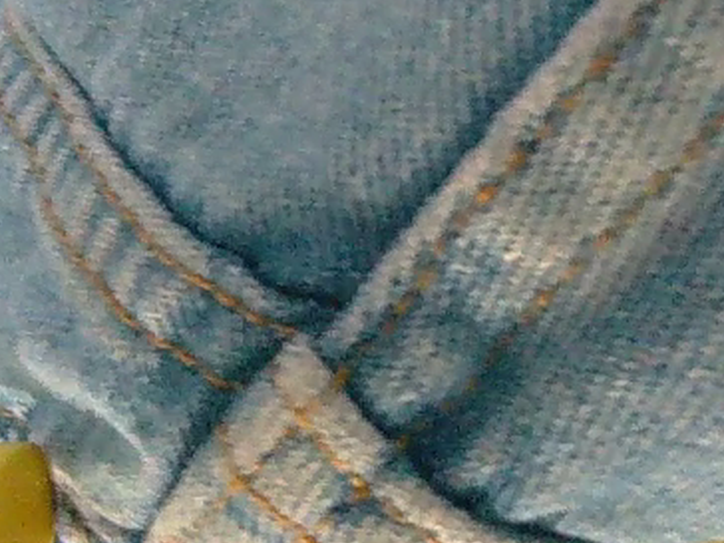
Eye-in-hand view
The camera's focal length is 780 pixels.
my fingertips and the denim near (398, 80): how far apart?
Answer:
5.1 cm.
